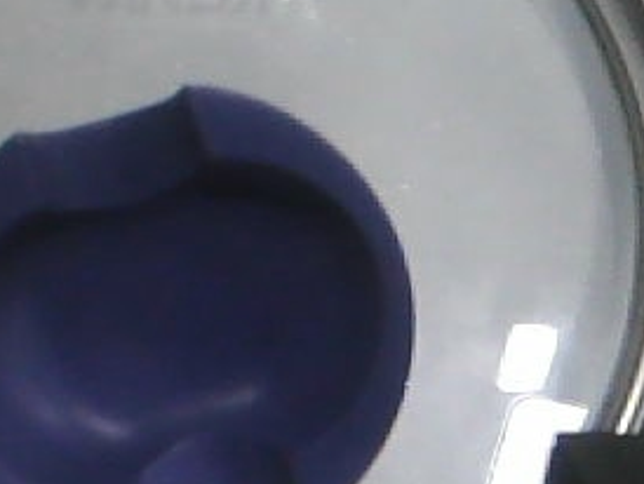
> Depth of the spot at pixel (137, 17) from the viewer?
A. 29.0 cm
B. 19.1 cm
B
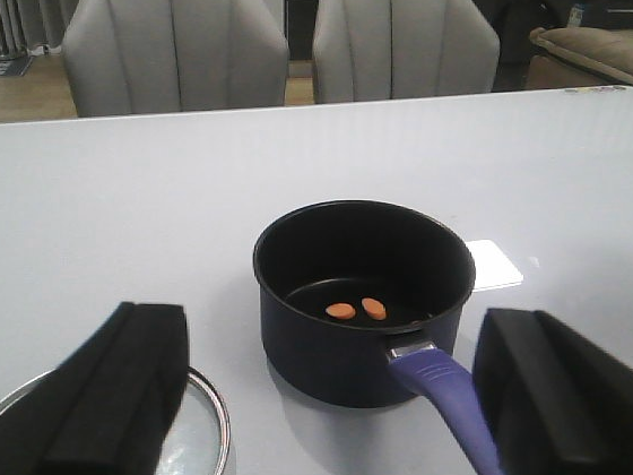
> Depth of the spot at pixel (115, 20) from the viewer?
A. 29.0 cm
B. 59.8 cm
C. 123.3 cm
C
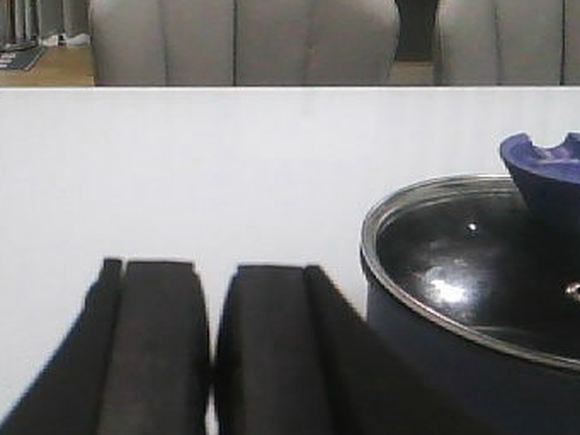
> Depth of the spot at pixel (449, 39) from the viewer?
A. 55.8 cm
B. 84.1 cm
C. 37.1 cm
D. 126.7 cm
D
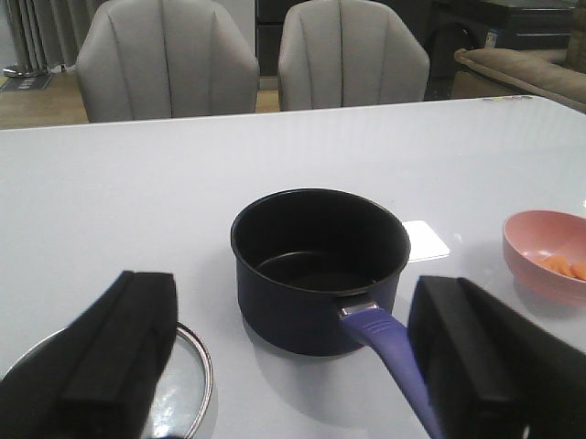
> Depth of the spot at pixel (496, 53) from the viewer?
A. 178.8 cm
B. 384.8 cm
A
